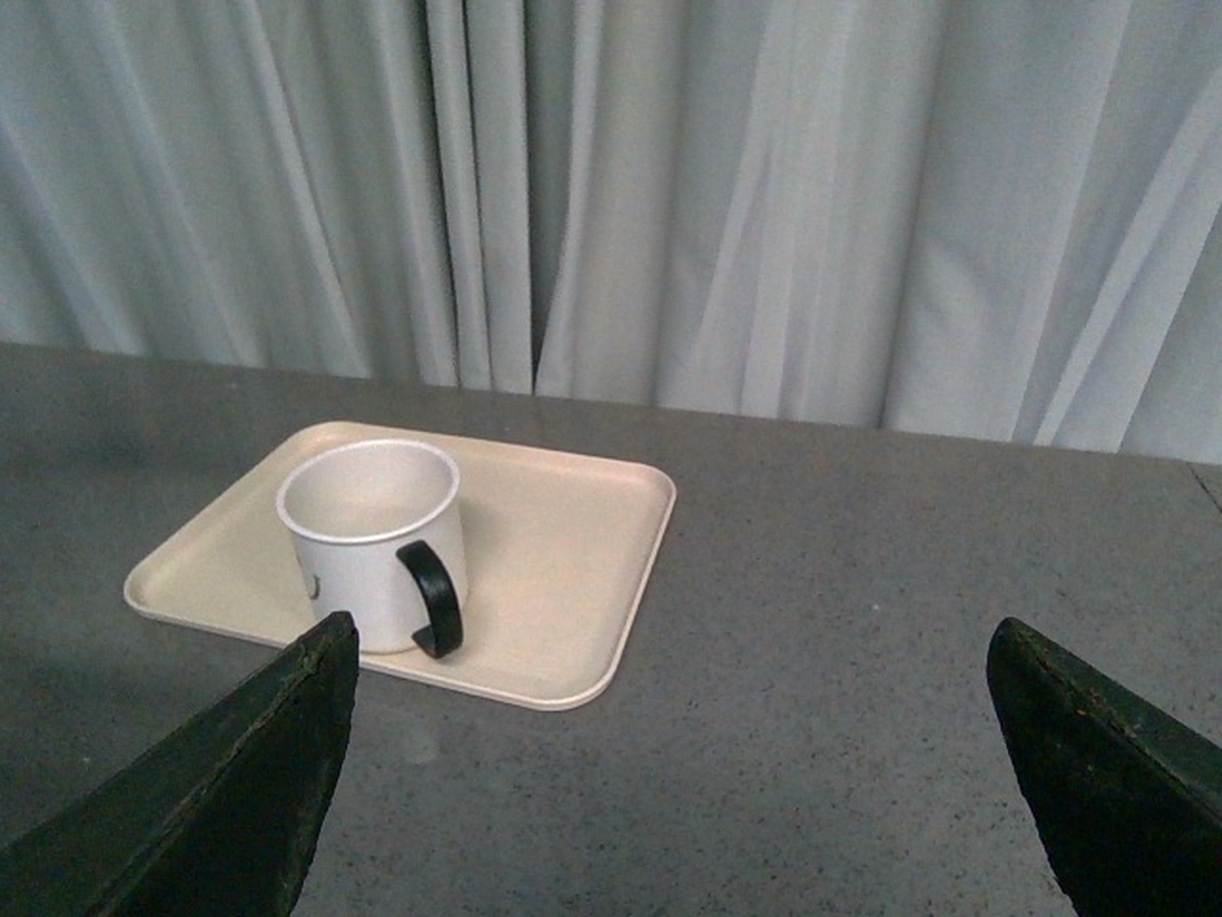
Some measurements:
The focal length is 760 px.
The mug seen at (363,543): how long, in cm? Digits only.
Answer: 12.0
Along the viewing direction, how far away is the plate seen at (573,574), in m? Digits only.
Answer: 0.477
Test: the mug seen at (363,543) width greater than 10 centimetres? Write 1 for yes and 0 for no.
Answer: 0
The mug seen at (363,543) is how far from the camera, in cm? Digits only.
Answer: 37.5
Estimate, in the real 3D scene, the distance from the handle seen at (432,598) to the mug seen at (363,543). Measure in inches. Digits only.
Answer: 1.8
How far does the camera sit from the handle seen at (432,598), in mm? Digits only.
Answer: 368
